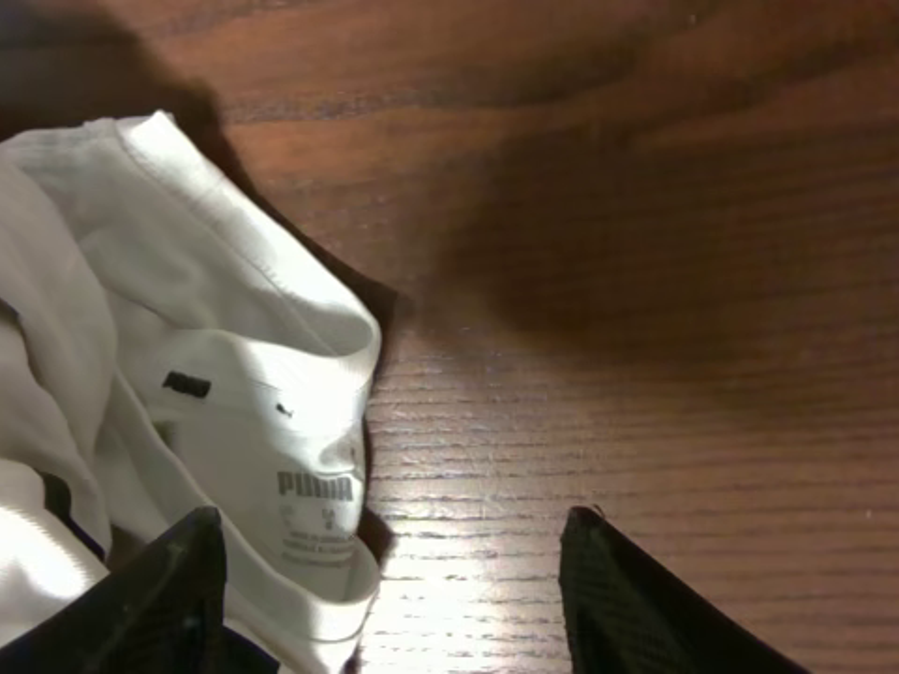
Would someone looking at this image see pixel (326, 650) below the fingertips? Yes.
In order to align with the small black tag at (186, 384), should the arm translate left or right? Left.
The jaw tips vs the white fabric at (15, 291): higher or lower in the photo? Lower.
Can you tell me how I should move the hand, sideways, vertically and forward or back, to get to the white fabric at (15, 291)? Left by 81 mm; up by 26 mm; forward by 49 mm.
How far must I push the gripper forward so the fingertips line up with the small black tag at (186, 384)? 66 mm.
